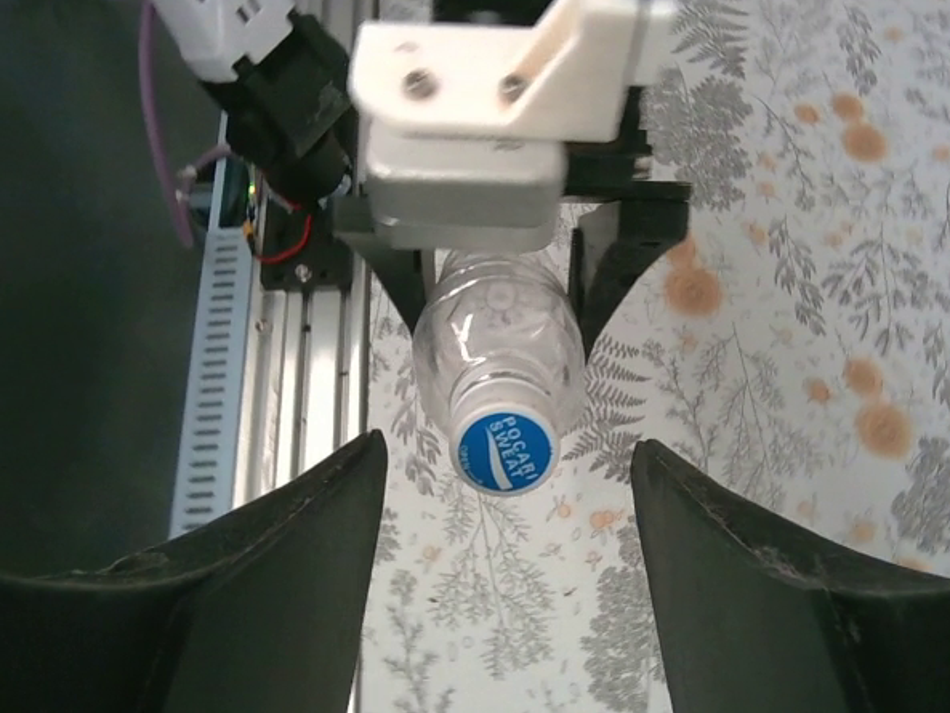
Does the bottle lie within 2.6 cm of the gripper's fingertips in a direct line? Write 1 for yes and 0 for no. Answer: 0
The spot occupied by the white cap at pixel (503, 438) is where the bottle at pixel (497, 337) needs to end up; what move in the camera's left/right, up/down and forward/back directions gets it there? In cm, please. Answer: right: 0.3, down: 2.8, back: 3.0
